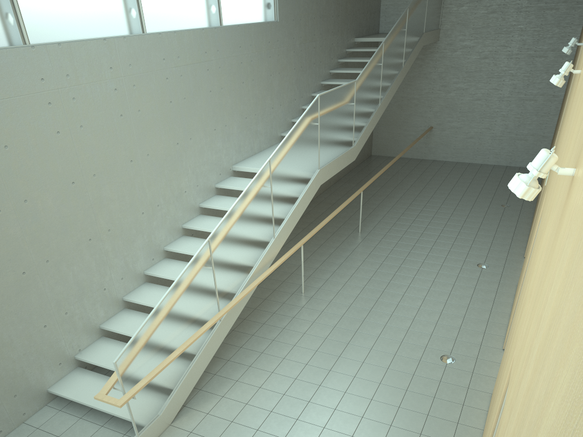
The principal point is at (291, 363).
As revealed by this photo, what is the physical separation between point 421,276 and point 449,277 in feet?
1.46

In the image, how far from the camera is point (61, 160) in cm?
512

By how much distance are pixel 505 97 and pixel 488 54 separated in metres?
1.07

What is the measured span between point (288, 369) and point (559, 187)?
12.9 feet

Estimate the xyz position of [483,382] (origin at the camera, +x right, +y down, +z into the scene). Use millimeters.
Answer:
(2289, 225, 5761)

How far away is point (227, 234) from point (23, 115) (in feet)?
7.34

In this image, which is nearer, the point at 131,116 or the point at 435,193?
the point at 131,116

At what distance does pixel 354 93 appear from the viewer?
7.96m

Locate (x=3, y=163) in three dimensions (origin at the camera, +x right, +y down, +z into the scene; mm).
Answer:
(-2724, -1890, 4578)

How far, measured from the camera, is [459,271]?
8.11 meters

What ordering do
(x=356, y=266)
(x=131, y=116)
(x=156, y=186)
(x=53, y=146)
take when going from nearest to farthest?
1. (x=53, y=146)
2. (x=131, y=116)
3. (x=156, y=186)
4. (x=356, y=266)

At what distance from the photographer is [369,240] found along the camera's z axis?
9.25m

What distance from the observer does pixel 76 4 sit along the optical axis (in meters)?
4.90

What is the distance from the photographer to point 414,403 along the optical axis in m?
5.50

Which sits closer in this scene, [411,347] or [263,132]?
[411,347]

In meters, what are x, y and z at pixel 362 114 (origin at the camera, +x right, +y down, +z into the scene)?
(1.26, -4.40, 8.55)

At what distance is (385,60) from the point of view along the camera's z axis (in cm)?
892

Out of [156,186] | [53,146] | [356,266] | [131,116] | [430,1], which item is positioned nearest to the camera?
[53,146]

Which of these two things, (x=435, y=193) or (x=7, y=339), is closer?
(x=7, y=339)

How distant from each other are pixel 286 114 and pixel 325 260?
3.04 m

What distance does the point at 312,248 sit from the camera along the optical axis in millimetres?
9060

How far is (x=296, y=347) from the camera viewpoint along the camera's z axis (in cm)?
647

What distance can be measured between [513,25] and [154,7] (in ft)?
31.2
